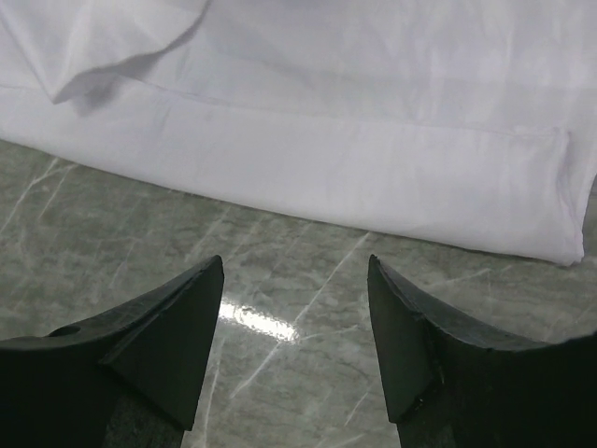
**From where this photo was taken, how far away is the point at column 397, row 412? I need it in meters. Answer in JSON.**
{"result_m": 0.100}

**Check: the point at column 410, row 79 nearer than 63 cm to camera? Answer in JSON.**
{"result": true}

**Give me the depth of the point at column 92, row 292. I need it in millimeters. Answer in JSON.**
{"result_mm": 338}

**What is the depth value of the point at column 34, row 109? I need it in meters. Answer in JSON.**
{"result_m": 0.366}

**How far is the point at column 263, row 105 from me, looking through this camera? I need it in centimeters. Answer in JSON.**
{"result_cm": 31.2}

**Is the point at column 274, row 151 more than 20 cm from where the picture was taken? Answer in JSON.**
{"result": true}

